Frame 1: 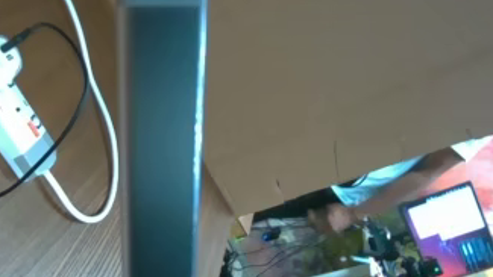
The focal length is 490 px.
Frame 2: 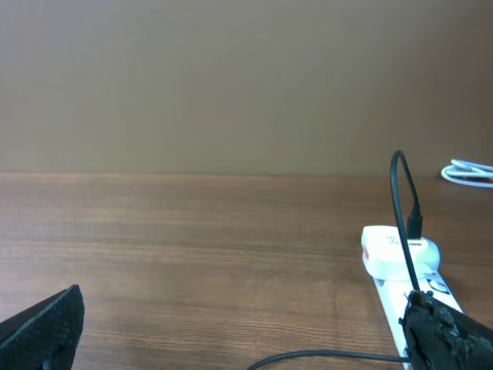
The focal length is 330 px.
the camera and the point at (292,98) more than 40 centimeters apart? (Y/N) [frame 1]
Y

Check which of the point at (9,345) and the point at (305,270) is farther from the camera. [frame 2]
Looks like the point at (305,270).

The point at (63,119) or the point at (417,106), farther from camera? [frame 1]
The point at (417,106), by depth.

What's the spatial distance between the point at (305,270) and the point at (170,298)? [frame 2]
About 15.6 centimeters apart.

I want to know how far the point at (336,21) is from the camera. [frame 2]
Its depth is about 52.2 centimeters.

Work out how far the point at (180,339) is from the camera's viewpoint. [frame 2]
It's about 30.8 centimeters away.

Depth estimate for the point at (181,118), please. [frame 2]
Roughly 61.1 centimeters.

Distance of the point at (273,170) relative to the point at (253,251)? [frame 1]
About 178.7 centimeters.

